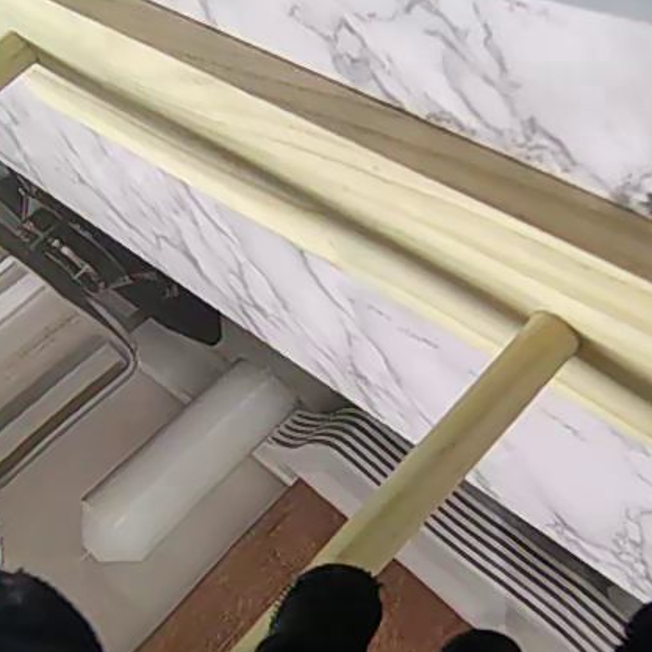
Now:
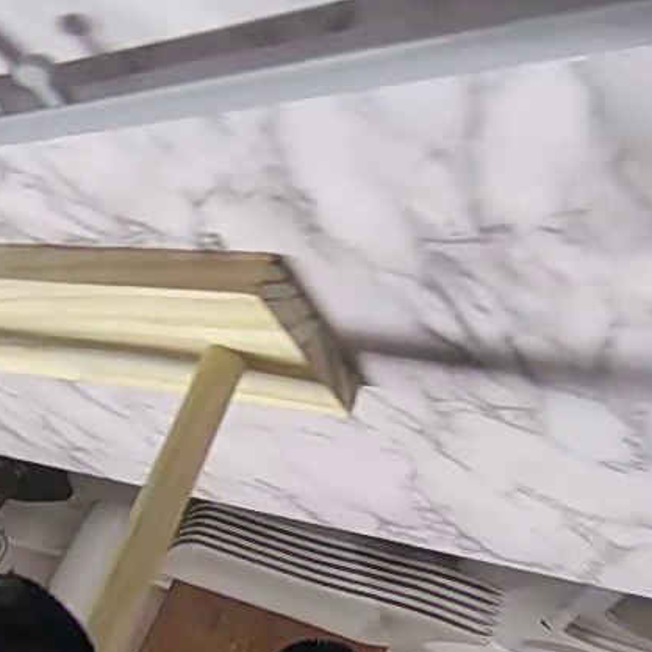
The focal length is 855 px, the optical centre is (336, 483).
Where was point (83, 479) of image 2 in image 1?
[237, 331]
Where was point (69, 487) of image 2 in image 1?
[218, 332]
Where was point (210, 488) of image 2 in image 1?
[383, 407]
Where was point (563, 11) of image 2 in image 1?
out of view
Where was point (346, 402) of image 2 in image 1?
out of view
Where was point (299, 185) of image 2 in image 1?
out of view
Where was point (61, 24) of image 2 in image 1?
out of view
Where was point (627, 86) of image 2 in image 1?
out of view
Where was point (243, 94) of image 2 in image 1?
out of view
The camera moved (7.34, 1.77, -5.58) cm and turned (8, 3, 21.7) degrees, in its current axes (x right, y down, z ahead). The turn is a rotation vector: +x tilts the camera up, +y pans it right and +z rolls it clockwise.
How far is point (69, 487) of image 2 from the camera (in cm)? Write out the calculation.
Match in image 1: (218, 332)
Lens distortion: small
Corrected for the turn = (218, 332) rotated by (-8, -3, -21.7) degrees = (149, 512)
Disparity in x = 149 − 69 = 80 px
Pixels from centre = 149 − 336 = -187 px
Depth = (focal length × move right − pixels from centre × move ahead) / disparity = (855 × 7.34 − (-187) × (-5.58)) / 80 = (6275.7 − 1043.46) / 80 = 5232.24 / 80 = 65.4 cm
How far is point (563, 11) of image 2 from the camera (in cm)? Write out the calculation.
Match in image 1: out of view, so can't triangulate
Depth by eye ≈ 14.9 cm
